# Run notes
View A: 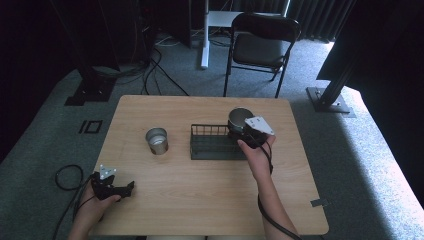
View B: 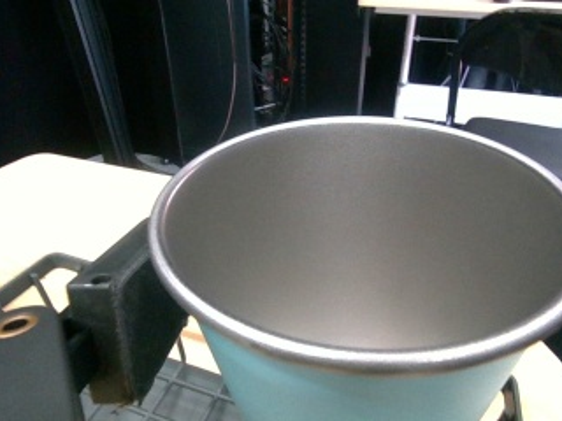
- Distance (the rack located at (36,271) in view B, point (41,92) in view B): 1.4 metres
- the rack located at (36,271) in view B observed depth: 0.2 metres
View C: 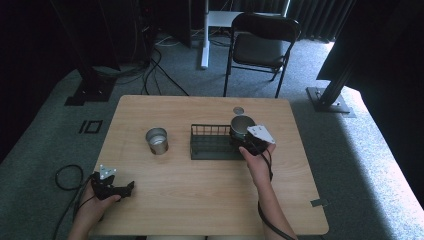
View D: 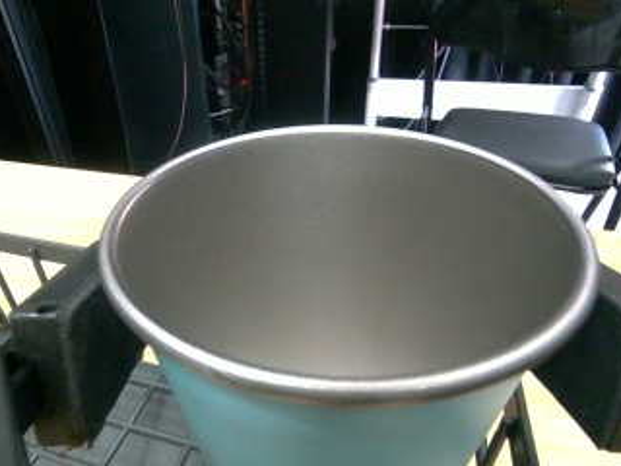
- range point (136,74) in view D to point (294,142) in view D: 1.4 metres
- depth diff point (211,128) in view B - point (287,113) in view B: -0.5 metres
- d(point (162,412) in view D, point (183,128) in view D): 1.4 metres
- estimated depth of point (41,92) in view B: 1.3 metres
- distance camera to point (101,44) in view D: 1.2 metres
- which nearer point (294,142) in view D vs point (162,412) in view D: Point (294,142) in view D
